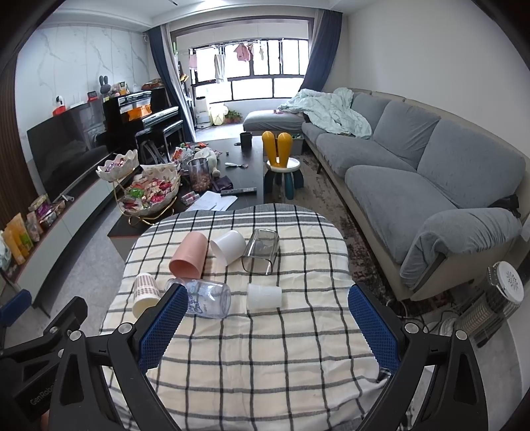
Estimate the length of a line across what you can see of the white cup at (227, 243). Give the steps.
Real size ~ 6.1 cm
Opposite edges: (222, 235), (236, 259)
Size in the image = sqrt((236 - 222)**2 + (259 - 235)**2) = 28 px
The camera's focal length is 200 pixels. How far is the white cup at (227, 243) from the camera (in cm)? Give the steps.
Depth = focal length * real size / size in the image = 200 * 6.1 / 28 = 43.6 cm
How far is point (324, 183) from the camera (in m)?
1.754
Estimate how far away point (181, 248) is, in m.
0.417
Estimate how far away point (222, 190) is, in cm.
87.7
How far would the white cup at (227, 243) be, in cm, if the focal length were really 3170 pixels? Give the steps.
Depth = focal length * real size / size in the image = 3170 * 6.1 / 28 = 690.6 cm
